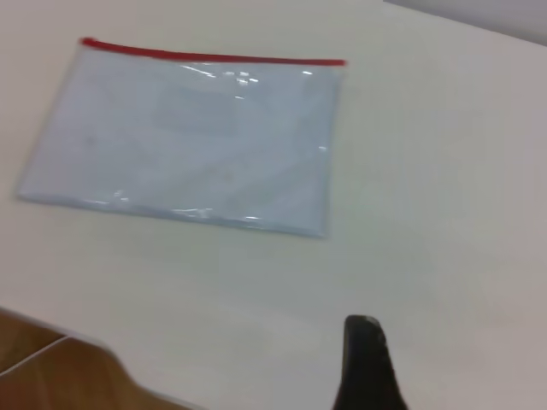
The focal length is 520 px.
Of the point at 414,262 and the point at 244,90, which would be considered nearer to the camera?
the point at 414,262

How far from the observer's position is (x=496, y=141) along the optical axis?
609 mm

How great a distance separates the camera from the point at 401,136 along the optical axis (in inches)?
23.75

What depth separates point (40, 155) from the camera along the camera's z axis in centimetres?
55.7

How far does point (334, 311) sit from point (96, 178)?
28.0cm

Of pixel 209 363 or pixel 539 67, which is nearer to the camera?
pixel 209 363

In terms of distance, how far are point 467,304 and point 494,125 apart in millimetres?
238

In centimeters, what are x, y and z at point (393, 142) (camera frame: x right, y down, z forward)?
(14.3, -7.7, 59.8)

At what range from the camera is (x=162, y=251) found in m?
0.510

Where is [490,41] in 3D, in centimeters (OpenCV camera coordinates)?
(29.5, -22.4, 69.9)

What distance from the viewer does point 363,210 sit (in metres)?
0.548

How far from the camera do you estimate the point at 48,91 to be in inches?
23.72

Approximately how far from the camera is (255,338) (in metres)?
0.472

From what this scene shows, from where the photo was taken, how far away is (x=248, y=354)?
464 mm

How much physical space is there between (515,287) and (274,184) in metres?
0.261

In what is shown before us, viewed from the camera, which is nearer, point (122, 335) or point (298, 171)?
point (122, 335)

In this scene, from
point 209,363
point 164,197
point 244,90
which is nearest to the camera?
point 209,363

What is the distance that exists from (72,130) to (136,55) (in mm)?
133

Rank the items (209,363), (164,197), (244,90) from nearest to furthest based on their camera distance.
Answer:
(209,363) < (164,197) < (244,90)

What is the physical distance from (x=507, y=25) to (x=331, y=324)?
50.9 centimetres

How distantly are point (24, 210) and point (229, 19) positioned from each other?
35.6cm

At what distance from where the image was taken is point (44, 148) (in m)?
0.562

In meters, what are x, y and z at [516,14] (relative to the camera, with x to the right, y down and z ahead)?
(0.333, -0.262, 0.705)
